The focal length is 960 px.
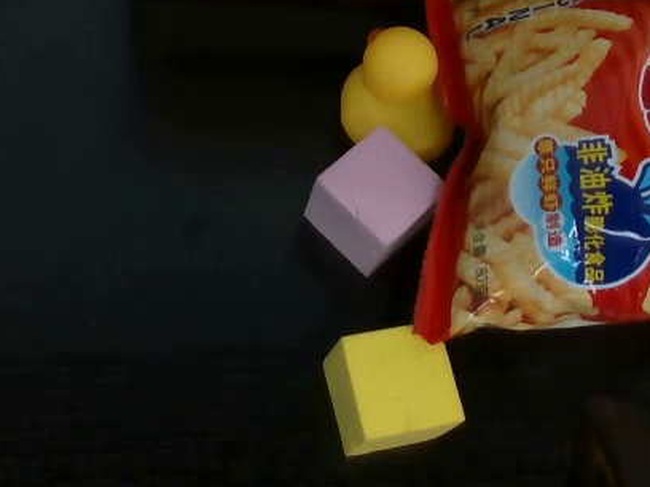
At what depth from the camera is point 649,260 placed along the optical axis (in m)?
0.316

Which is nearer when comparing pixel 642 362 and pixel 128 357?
pixel 128 357

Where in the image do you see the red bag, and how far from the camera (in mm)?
(610, 196), 317 mm

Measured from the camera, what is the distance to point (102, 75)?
387 millimetres

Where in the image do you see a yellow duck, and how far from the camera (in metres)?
(399, 83), 0.367 metres

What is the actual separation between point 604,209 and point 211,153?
0.152 m

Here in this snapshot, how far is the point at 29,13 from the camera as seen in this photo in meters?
0.393

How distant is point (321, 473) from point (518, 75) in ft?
0.513

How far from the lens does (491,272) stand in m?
0.321

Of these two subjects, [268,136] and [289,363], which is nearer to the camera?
[289,363]

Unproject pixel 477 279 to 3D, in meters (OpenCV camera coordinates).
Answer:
(0.050, 0.012, 0.323)

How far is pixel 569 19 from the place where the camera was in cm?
35.3

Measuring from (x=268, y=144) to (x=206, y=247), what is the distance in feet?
0.171

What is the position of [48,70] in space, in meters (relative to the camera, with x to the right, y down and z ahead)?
(-0.112, -0.070, 0.384)

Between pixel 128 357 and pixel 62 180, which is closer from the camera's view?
pixel 128 357

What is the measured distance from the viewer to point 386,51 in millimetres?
367

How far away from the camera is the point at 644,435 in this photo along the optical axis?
0.102 m

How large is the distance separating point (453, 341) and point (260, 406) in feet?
0.253

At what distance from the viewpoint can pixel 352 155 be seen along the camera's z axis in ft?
1.157
